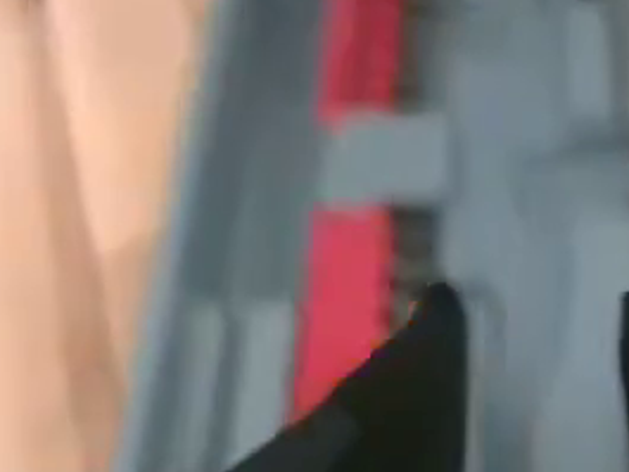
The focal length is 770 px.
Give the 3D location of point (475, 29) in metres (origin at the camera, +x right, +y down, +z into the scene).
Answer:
(0.039, -0.050, 0.181)

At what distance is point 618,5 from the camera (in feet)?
0.54

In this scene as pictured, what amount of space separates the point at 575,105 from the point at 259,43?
0.283 feet

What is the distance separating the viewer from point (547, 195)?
0.15 metres

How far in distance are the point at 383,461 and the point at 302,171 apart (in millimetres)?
129

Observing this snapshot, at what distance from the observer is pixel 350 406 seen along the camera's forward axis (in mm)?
73

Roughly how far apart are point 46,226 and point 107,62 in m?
0.05

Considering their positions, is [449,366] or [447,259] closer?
[449,366]

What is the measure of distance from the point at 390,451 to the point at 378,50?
5.26 inches

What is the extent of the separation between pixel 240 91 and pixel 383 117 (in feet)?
0.14

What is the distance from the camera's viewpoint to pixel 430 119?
0.555 ft

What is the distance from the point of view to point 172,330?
174 millimetres

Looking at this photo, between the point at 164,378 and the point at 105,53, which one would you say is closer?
the point at 164,378

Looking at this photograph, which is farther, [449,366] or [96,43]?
[96,43]

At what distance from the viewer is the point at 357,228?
165 millimetres

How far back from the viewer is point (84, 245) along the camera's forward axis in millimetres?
225

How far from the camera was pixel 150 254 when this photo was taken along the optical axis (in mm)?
214

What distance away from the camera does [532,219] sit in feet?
0.50

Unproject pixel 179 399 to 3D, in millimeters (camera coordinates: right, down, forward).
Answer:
(-26, 33, 167)

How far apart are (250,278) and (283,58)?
0.06 metres

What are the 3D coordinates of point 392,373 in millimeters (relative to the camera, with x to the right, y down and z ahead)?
(8, 14, 79)

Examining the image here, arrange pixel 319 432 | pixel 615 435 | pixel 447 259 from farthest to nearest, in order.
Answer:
1. pixel 447 259
2. pixel 615 435
3. pixel 319 432

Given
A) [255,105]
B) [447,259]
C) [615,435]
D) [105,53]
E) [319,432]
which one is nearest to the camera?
[319,432]
